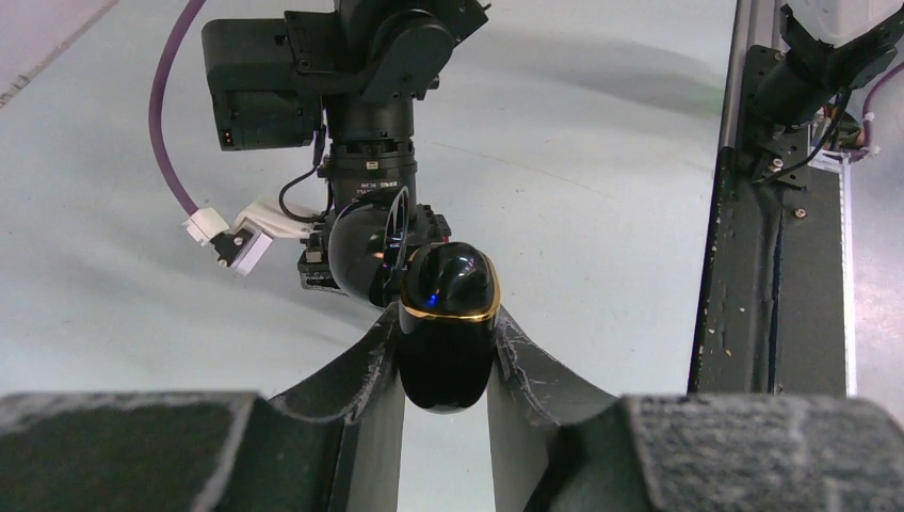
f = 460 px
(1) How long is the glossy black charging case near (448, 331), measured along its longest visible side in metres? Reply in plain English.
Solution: Along its longest axis, the glossy black charging case near (448, 331) measures 0.040 m.
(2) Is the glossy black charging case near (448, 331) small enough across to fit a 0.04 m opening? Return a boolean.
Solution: True
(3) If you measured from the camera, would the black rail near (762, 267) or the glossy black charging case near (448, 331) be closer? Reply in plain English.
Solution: Weighing the black rail near (762, 267) against the glossy black charging case near (448, 331) for camera distance, the nearer is the glossy black charging case.
